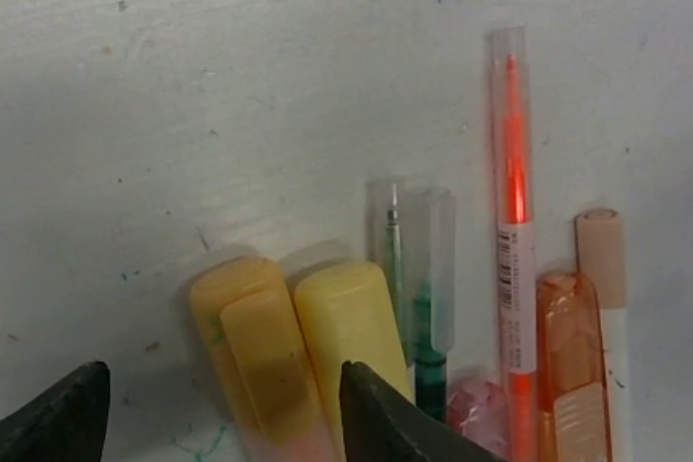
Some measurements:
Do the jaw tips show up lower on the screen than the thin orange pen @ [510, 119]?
Yes.

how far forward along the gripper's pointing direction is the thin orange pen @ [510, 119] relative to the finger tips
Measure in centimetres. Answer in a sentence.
The forward offset of the thin orange pen @ [510, 119] from the gripper's fingertips along the gripper's axis is 6.3 centimetres.

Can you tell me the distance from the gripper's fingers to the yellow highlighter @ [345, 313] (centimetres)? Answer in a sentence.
Distance from the claw tips to the yellow highlighter @ [345, 313] is estimated at 3.1 centimetres.

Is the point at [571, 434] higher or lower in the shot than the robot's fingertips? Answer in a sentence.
In the shot, the point at [571, 434] appears lower than the robot's fingertips.

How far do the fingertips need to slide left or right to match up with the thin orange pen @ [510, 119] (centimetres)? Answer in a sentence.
The lateral move that lines the hand up with the thin orange pen @ [510, 119] is 7.5 centimetres to the right.

